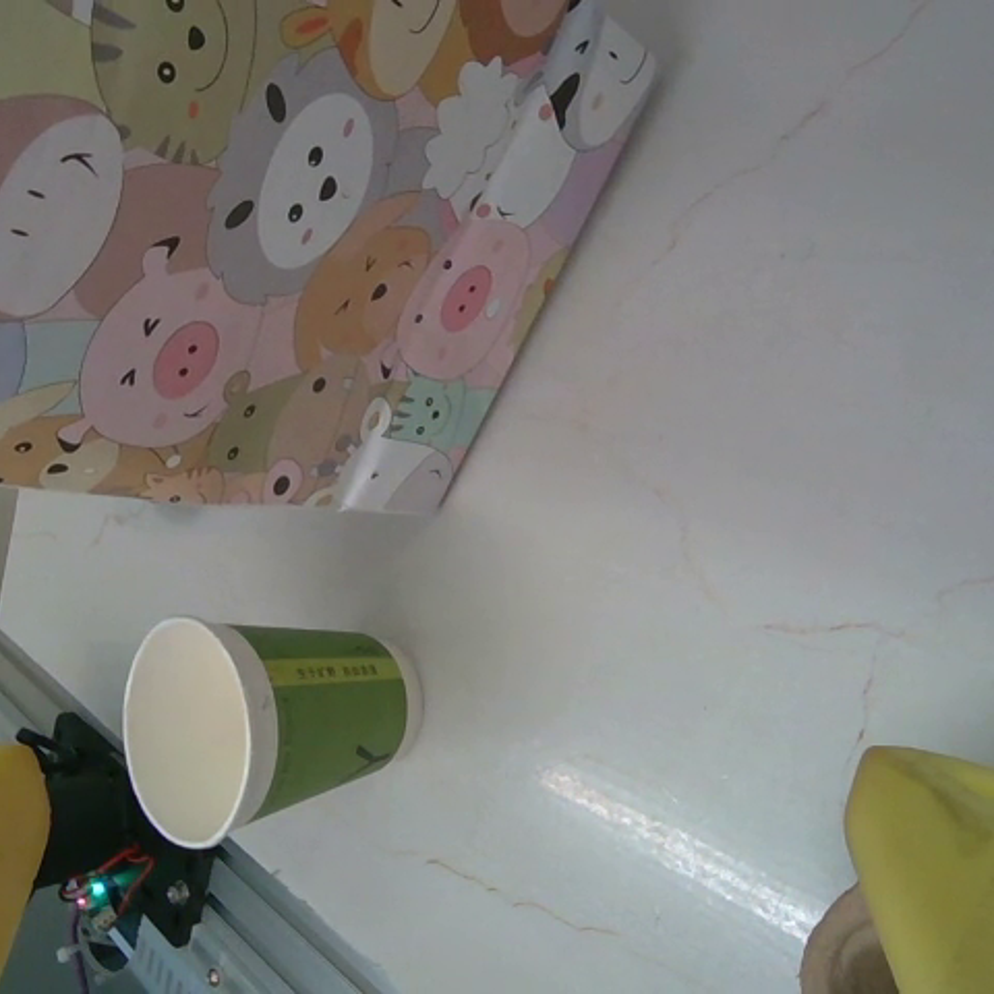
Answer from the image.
wrist-cam vertical offset from the gripper's centerline to the cartoon-printed paper gift bag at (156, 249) ... 1.3 inches up
jaw tips to the lidless green cup forward along the tool axis ... 6.0 inches
jaw tips to the cartoon-printed paper gift bag forward along the tool axis ... 6.0 inches
the lidless green cup lateral offset from the gripper axis ... 2.7 inches to the left
the cartoon-printed paper gift bag left or right of hand ... left
